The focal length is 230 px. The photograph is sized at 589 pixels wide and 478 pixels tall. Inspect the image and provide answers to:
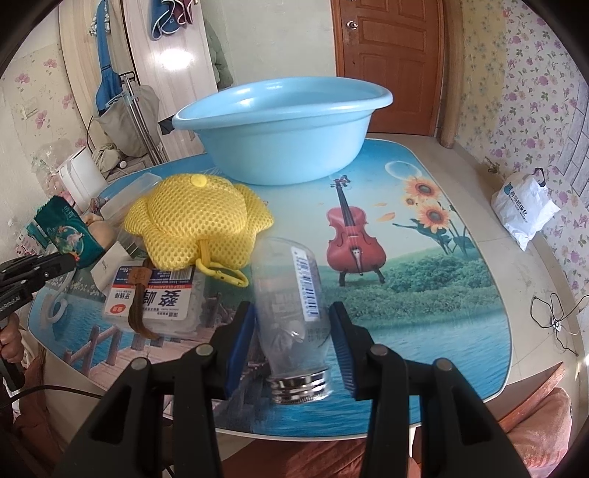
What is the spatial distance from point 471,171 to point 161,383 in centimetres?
180.0

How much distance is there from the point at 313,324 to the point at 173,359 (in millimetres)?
99

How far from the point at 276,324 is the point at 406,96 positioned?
186.4 centimetres

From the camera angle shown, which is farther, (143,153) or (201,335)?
(143,153)

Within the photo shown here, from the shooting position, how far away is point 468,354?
0.100m

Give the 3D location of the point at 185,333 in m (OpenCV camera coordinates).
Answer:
(-0.065, 0.053, 0.120)

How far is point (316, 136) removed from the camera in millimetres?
174

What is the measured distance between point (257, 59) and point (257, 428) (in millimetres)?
1661

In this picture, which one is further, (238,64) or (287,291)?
(238,64)

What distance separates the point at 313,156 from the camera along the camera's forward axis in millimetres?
194

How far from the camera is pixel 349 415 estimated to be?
9.3 centimetres

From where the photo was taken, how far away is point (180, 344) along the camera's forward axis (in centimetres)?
13.0

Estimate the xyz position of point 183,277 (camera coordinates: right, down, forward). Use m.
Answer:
(-0.071, 0.020, 0.134)

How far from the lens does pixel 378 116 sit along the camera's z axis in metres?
1.416

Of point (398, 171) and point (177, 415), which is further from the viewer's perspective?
point (398, 171)

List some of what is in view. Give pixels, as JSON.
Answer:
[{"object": "clear glass bottle", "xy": [290, 308]}]

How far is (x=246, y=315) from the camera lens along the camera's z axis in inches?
3.93

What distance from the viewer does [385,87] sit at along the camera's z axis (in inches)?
48.24
